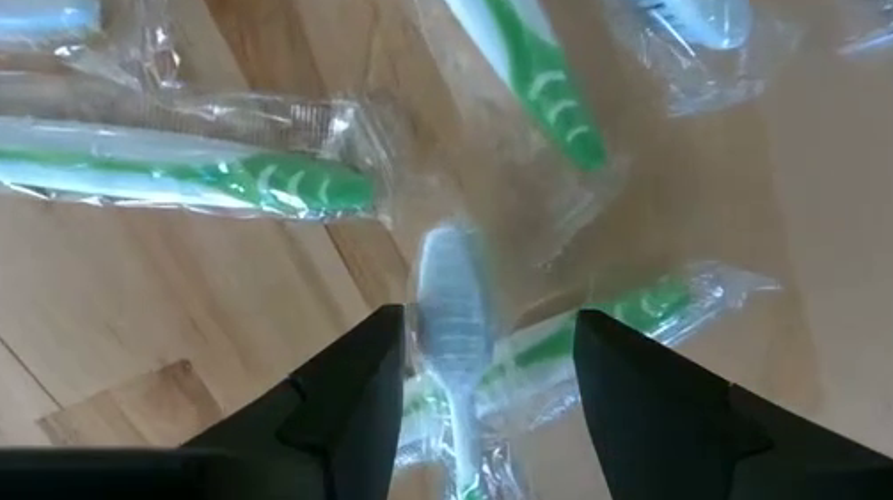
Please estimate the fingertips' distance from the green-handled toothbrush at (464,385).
Around 16 mm.
